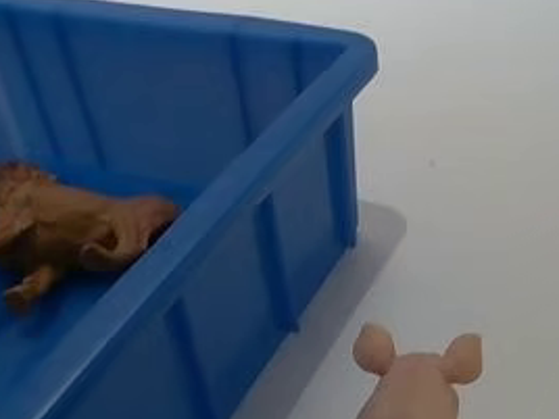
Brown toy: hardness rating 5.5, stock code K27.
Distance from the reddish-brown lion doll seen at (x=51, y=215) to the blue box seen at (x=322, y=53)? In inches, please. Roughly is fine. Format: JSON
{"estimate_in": 4}
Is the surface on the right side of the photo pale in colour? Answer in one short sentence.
Yes, the surface on the right is pale.
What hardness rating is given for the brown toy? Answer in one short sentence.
The brown toy's hardness rating is 5.5.
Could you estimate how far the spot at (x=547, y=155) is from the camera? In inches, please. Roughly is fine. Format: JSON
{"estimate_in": 13}
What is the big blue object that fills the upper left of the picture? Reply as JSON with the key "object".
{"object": "plastic storage bin"}
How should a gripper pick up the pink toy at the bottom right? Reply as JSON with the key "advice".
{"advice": "Grasp it gently around the body rather than by the ears, then lift it straight up."}
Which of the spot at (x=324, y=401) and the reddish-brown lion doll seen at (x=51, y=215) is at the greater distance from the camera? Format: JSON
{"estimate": "reddish-brown lion doll seen at (x=51, y=215)"}
